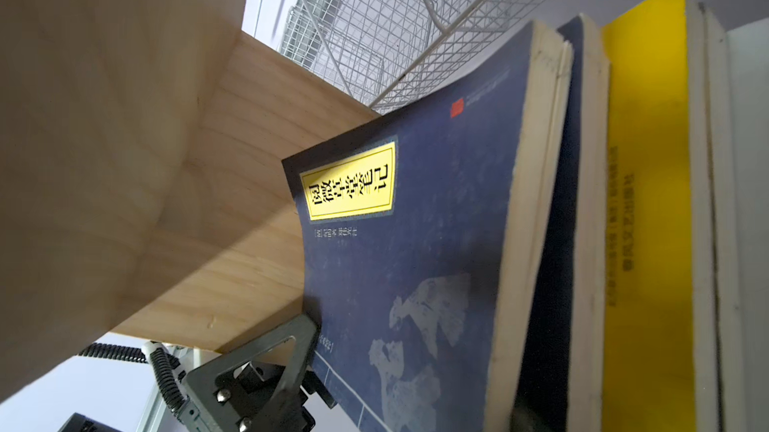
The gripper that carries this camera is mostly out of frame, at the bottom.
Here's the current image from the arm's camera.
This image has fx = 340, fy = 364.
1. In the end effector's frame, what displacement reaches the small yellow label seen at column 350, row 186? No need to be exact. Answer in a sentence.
The gripper should go 2 cm left, 3 cm up and 10 cm forward.
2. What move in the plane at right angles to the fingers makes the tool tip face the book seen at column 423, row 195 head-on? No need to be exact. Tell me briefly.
Approximately 1 cm right and 4 cm up.
